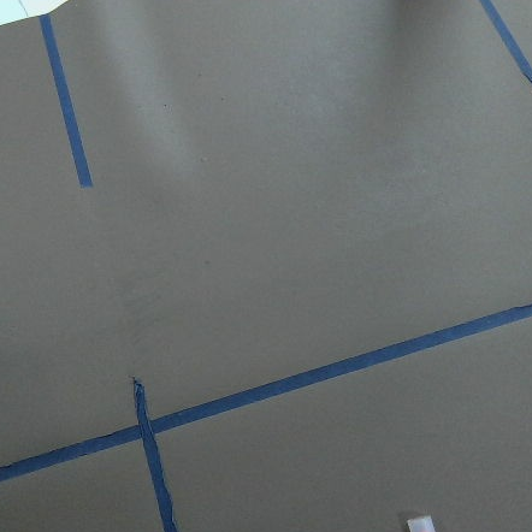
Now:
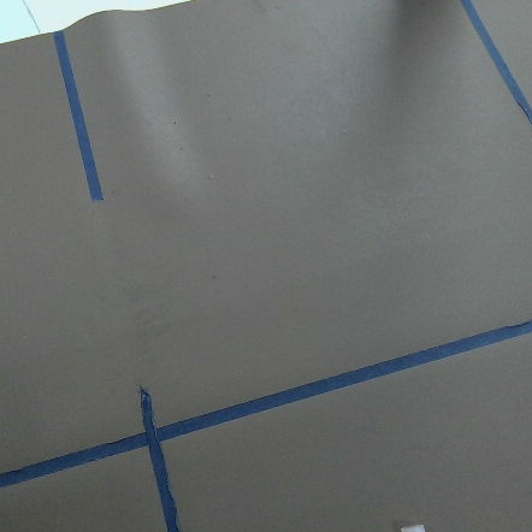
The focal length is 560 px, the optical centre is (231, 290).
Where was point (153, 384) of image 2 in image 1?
[146, 375]
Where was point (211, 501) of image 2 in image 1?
[208, 494]
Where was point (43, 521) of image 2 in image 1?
[35, 518]
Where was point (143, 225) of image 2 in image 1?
[134, 211]
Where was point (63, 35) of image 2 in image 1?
[49, 18]
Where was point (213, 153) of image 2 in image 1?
[206, 134]
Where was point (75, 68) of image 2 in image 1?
[62, 50]
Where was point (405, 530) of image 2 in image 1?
[411, 522]
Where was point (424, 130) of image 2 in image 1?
[425, 105]
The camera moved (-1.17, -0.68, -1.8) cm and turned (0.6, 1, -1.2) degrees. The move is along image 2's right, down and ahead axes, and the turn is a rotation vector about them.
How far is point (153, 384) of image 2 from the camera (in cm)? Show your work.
Match in image 1: (146, 375)
Lens distortion: small
Corrected for the turn = (146, 375) rotated by (-0.6, -1, 1.2) degrees = (134, 379)
Disparity in x = 134 - 153 = -19 px
Pixels from centre = 134 - 231 = -97 px
Depth = (focal length × move right - pixels from centre × move ahead) / disparity = (560 × (-1.17) - (-97) × (-1.8)) / (-19) = (-655.2 - 174.6) / (-19) = -829.8 / (-19) = 43.7 cm
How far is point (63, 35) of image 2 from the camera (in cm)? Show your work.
Match in image 1: (49, 18)
Lens distortion: small
Corrected for the turn = (49, 18) rotated by (-0.6, -1, 1.2) degrees = (45, 20)
Disparity in x = 45 - 63 = -18 px
Pixels from centre = 45 - 231 = -186 px
Depth = (focal length × move right - pixels from centre × move ahead) / disparity = (560 × (-1.17) - (-186) × (-1.8)) / (-18) = (-655.2 - 334.8) / (-18) = -990 / (-18) = 55.0 cm
